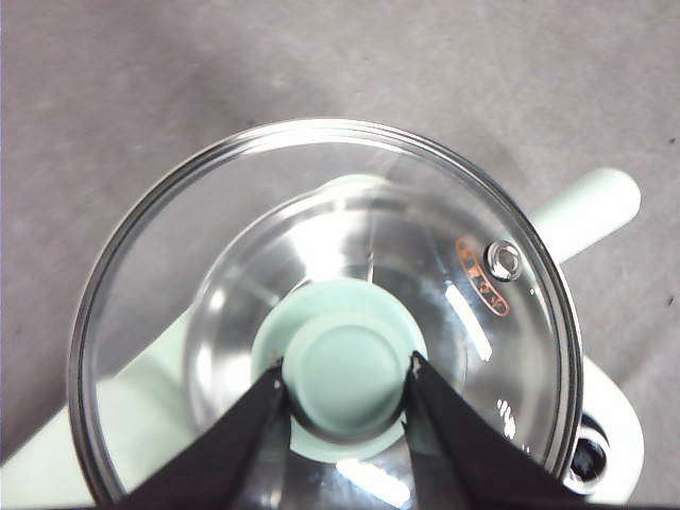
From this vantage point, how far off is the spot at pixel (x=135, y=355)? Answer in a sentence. Looking through the camera, the spot at pixel (x=135, y=355) is about 6.1 inches away.
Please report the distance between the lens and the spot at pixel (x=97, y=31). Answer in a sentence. From the viewpoint of this photo, the spot at pixel (x=97, y=31) is 14.9 inches away.
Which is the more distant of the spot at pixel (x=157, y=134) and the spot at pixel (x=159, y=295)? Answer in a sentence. Looking at the spot at pixel (x=157, y=134) and the spot at pixel (x=159, y=295), the one further back is the spot at pixel (x=157, y=134).
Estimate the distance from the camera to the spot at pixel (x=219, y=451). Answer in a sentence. From the viewpoint of this photo, the spot at pixel (x=219, y=451) is 3.1 inches away.
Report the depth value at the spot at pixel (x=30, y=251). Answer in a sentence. Looking through the camera, the spot at pixel (x=30, y=251) is about 13.7 inches away.
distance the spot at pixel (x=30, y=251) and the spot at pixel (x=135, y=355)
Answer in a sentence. From the spot at pixel (x=30, y=251) to the spot at pixel (x=135, y=355) it is 9.9 inches.
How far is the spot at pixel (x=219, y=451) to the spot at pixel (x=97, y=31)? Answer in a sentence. The direct distance between the spot at pixel (x=219, y=451) and the spot at pixel (x=97, y=31) works out to 15.9 inches.
